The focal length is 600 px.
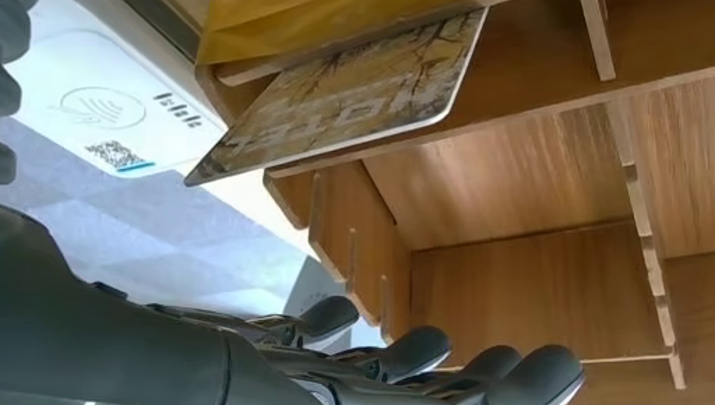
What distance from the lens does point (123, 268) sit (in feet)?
9.28

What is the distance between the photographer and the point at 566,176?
208mm

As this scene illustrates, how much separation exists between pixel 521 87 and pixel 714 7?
46 millimetres

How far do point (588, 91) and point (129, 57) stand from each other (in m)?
0.16

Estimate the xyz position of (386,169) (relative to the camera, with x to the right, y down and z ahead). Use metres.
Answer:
(0.012, -0.012, 0.227)

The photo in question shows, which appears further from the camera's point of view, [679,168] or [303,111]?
[679,168]

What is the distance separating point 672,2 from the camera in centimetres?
13.4

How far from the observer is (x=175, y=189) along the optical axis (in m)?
2.09

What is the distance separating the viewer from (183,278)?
284.7 cm

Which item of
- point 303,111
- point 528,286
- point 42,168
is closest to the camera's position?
point 303,111

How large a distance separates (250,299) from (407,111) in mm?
3014

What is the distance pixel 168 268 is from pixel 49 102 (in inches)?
103.97

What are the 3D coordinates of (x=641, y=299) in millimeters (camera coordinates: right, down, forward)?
(98, 33, 196)

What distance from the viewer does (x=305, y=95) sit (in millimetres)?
129

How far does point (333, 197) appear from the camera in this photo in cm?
20.9

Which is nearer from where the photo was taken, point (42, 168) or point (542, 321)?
point (542, 321)

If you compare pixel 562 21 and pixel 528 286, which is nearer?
pixel 562 21

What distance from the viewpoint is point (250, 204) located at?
0.38 metres

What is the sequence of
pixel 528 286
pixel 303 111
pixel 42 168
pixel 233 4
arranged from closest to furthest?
pixel 303 111 < pixel 233 4 < pixel 528 286 < pixel 42 168

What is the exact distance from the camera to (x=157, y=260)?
2693 mm

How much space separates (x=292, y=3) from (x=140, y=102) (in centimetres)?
11.2

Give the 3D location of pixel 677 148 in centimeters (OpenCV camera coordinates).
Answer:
(10.6, -1.8, 18.9)

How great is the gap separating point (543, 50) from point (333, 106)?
0.205 ft
